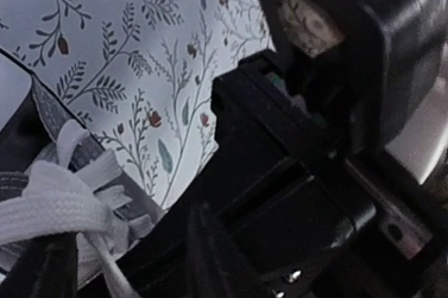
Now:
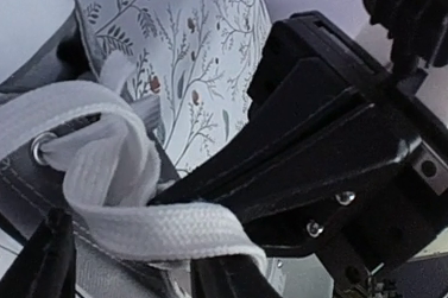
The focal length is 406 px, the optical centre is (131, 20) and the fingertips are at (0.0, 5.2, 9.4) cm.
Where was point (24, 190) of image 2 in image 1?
[7, 247]
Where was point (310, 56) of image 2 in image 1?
[246, 121]
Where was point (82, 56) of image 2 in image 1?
[43, 129]
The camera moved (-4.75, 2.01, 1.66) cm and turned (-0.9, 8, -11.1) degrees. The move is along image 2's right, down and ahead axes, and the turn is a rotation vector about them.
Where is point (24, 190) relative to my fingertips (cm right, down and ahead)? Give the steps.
Match in image 1: (7, 247)
Lens distortion: too large to triangulate
Estimated depth ≈ 9.8 cm
Right of the camera ≈ -2.8 cm
Down from the camera ≈ 4.5 cm
From the fingertips = (right, down, depth) - fingertips = (-2.8, 4.5, 9.8) - (0.0, 5.2, 9.4) = (-2.8, -0.7, 0.4) cm
Is that point where the fingertips would close? maybe
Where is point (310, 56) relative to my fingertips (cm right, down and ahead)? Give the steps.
Match in image 1: (246, 121)
Lens distortion: significant, but it mostly cancels in the depth
With the camera's turn undone = (246, 121) rotated by (0.9, -8, 11.1) degrees = (167, 126)
Disparity in x = 167 - 310 = -143 px
Pixels from centre = 167 - 131 = 36 px
Depth = (focal length × move right - pixels from centre × move ahead) / disparity = (406 × (-4.75) - 36 × 1.66) / (-143) = (-1928.5 - 59.76) / (-143) = -1988.26 / (-143) = 13.9 cm
Right of the camera ≈ 6.6 cm
Down from the camera ≈ 1.3 cm
From the fingertips = (right, down, depth) - fingertips = (6.6, 1.3, 13.9) - (0.0, 5.2, 9.4) = (6.6, -3.9, 4.5) cm
Is that point where the fingertips would close? no
